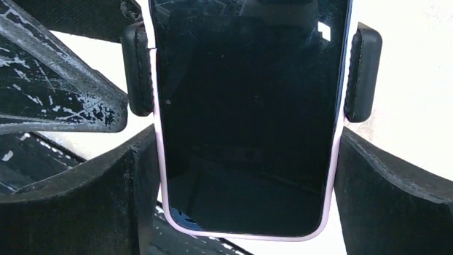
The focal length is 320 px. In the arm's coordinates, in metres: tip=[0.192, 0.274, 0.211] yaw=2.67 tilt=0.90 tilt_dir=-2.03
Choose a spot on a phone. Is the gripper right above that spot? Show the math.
Phone: pixel (250, 24)
Spot straight below the gripper: (247, 129)
Gap right in the picture ≈ 0.002 m
Gap up in the picture ≈ 0.040 m
Picture right, in the arm's axes = (cos(yaw), sin(yaw)) = (cos(2.67), sin(2.67)) = (-0.891, 0.454)
Picture up, in the arm's axes = (-sin(yaw), cos(yaw)) = (-0.454, -0.891)
Move = gap right * picture right + gap up * picture up = 0.002 * (-0.891, 0.454) + 0.040 * (-0.454, -0.891) = (-0.020, -0.035) m
New position = tip + move = (0.192, 0.274) + (-0.020, -0.035) = (0.172, 0.239) m
Distance to move = sqrt((-0.020)^2 + (-0.035)^2) = 0.040 m
Lined up (within 0.02 m)? 0.040 >= 0.02, so no
